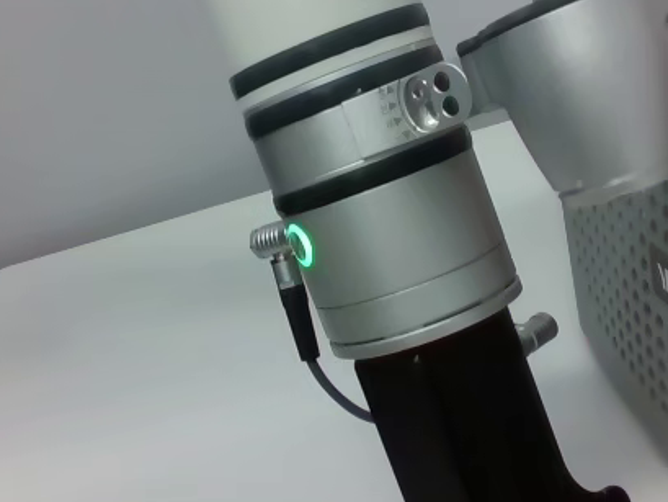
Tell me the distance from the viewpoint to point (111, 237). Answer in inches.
Roughly 30 inches from the viewpoint.
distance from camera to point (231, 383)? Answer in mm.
Roughly 544 millimeters from the viewpoint.
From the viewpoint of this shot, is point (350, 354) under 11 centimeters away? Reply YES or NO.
NO
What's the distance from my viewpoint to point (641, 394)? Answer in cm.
Depth: 42 centimeters.
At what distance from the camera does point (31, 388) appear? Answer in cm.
About 59 centimeters from the camera.
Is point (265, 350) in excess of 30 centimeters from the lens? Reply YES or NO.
YES
